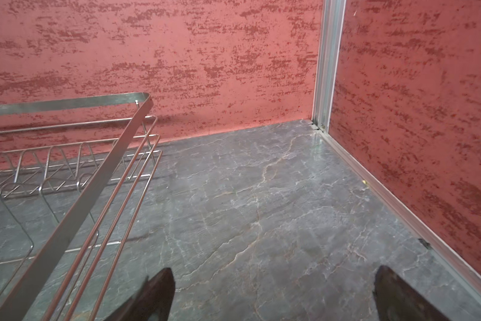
Input: Along the line the hand is pointing, how far ahead of the fingertips does the dish rack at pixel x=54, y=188 lie? (in mm)
Output: 212
Input: Relative to my fingertips, how far to the side is the dish rack? (in mm) Use signs: + is left.
Output: 337
